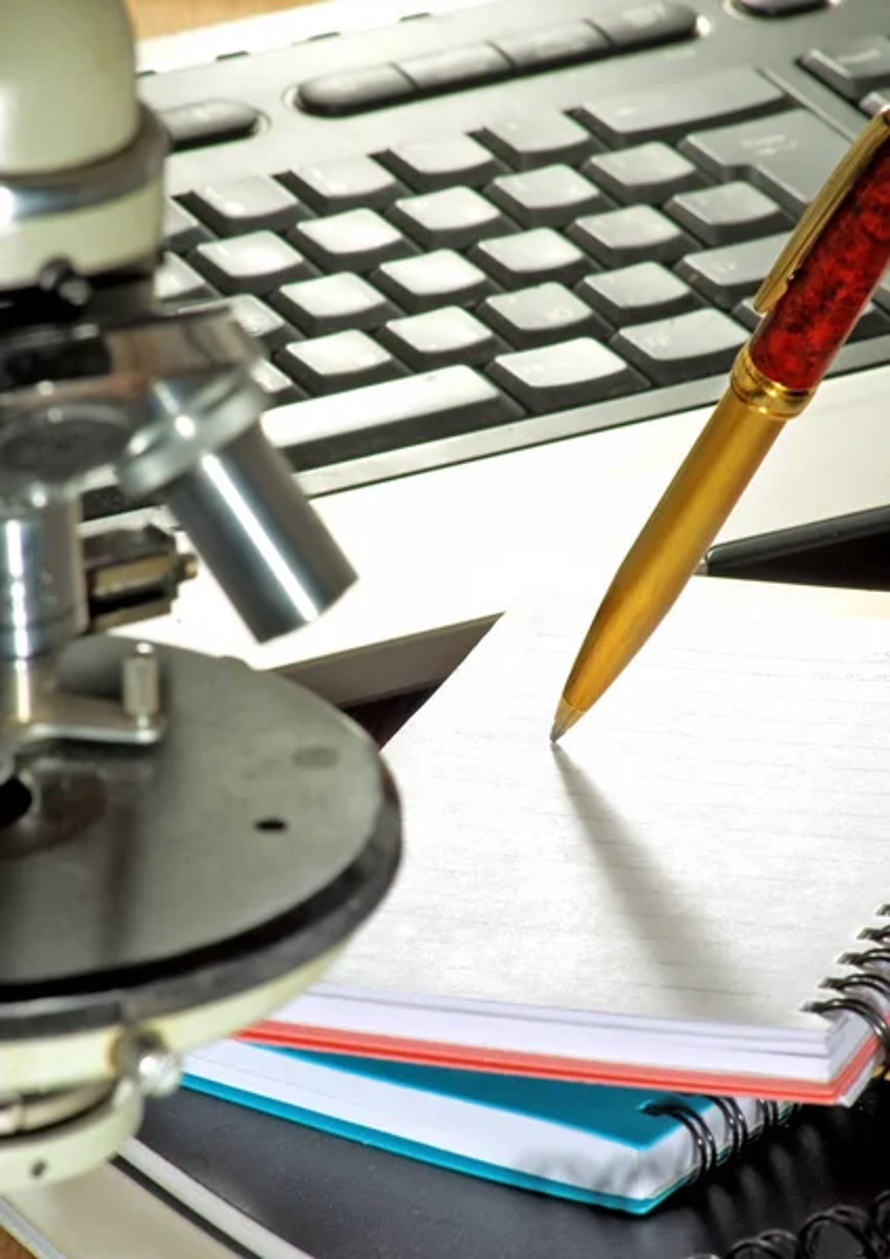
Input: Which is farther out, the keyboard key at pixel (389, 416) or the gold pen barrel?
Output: the keyboard key
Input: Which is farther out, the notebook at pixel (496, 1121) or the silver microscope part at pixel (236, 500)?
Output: the notebook
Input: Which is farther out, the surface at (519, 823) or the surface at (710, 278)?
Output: the surface at (710, 278)
